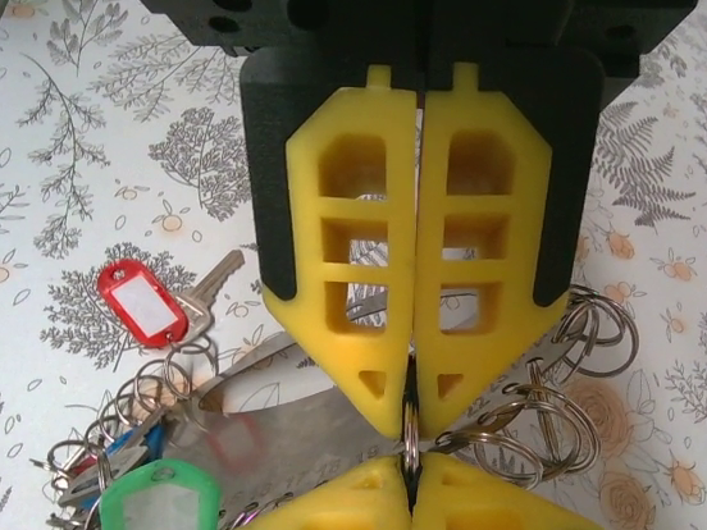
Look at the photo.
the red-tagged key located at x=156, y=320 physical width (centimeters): 2.2
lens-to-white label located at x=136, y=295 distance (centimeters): 22.0
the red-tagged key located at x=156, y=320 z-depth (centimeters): 21.7
